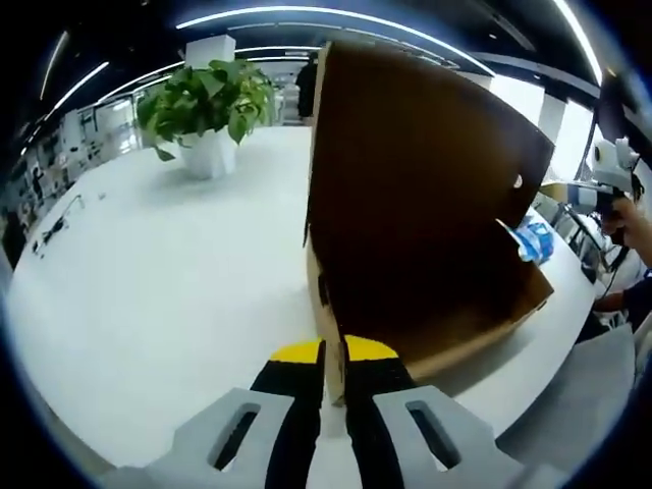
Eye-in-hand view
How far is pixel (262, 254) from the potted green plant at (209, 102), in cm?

33.3

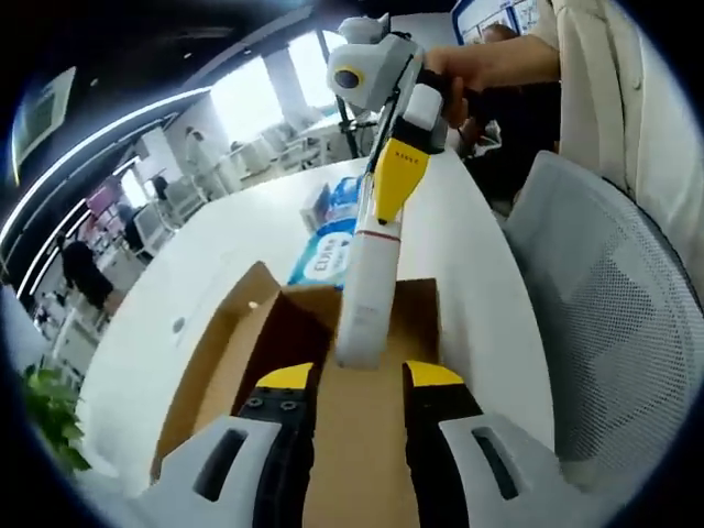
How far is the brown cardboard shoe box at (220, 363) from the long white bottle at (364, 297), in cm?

26.3

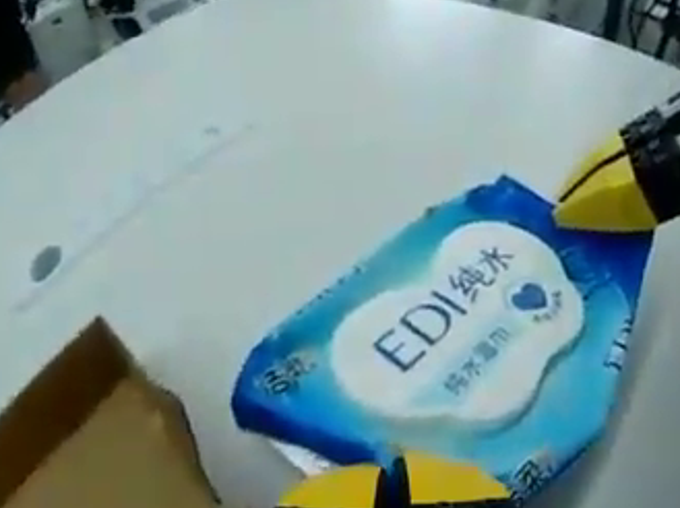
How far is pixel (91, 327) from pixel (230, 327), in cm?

8.7

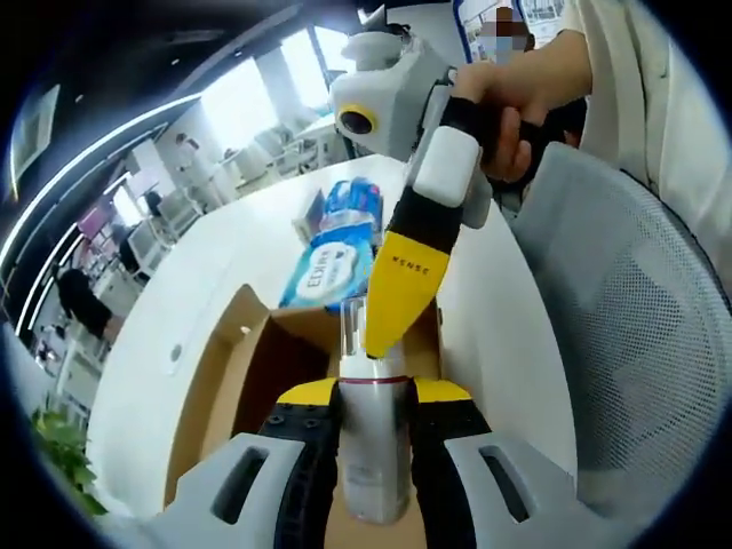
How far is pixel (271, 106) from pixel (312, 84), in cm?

94.1

